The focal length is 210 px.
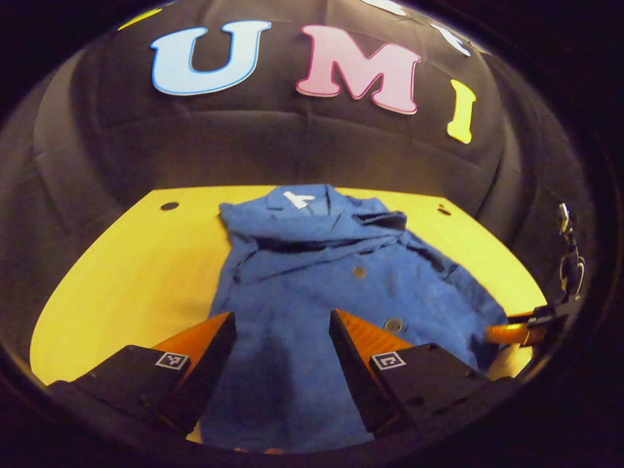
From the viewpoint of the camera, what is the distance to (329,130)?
1.505ft

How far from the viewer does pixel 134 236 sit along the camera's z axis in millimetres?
290

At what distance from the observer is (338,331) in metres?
0.115

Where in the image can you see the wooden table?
(127,279)

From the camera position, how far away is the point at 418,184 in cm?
60.4

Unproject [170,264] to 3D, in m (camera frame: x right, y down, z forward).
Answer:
(-0.206, 0.051, 0.250)

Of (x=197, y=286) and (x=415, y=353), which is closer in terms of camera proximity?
(x=415, y=353)

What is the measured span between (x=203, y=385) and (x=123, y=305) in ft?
0.741

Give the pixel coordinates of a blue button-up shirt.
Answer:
(322, 279)

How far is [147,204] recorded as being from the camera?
40.7 cm

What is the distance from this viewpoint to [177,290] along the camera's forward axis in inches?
8.48

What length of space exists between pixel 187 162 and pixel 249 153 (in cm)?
17.7

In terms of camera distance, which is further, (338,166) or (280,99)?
(338,166)

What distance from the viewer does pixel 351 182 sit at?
1.877 ft

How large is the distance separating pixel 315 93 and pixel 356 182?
0.302 m

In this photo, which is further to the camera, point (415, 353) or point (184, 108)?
point (184, 108)

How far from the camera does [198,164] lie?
0.467 metres

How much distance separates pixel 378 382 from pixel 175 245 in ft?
1.134

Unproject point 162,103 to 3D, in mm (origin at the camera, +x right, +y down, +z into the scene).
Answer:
(-354, -386, 319)
